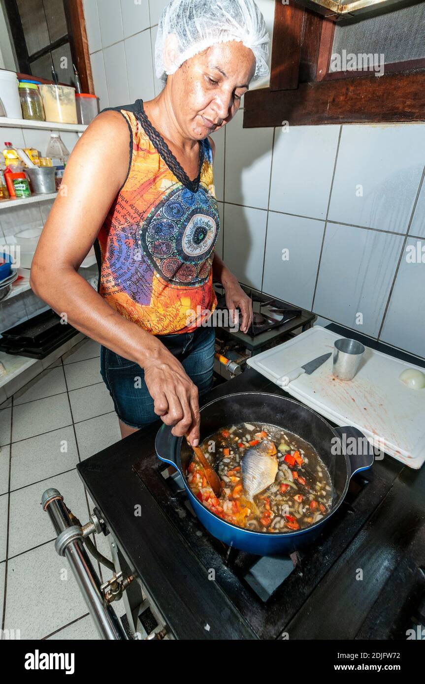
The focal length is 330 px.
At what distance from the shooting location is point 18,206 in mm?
2182

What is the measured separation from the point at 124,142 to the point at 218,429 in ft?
2.27

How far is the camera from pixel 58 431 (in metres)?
1.99

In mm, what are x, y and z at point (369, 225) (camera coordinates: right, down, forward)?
(533, -397, 1124)

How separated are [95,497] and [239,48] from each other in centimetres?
99

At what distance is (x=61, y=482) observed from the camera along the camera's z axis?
1.67 m

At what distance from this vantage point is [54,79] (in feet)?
6.97

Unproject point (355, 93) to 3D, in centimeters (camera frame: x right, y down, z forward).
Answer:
(45, -78, 103)

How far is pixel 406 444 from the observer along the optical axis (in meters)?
0.75

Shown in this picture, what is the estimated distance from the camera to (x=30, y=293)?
2.35m

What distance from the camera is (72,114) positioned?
2.20 metres

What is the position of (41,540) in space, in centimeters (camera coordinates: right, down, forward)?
(-74, 86, 144)

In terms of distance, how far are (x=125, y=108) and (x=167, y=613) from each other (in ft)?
3.31

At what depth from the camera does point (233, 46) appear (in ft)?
2.35

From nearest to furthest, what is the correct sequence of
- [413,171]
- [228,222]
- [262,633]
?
[262,633] → [413,171] → [228,222]

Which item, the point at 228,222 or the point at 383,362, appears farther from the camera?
the point at 228,222

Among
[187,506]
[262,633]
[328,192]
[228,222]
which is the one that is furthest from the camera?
[228,222]

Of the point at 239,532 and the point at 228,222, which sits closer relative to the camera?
the point at 239,532

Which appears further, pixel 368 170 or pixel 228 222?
pixel 228 222

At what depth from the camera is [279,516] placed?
2.09 feet

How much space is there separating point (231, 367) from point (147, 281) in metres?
0.46

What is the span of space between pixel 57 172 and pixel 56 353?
1.29 metres
